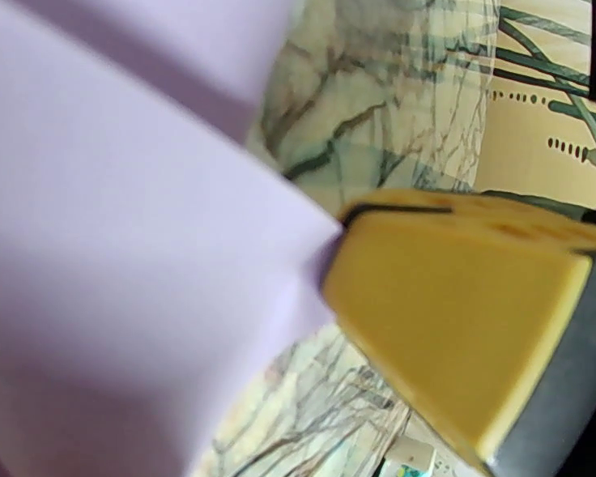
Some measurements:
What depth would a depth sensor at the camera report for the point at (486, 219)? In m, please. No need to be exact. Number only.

0.09

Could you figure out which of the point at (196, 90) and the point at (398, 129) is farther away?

point at (398, 129)

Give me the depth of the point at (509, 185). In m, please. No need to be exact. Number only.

0.62

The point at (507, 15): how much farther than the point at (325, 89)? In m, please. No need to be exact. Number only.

0.46

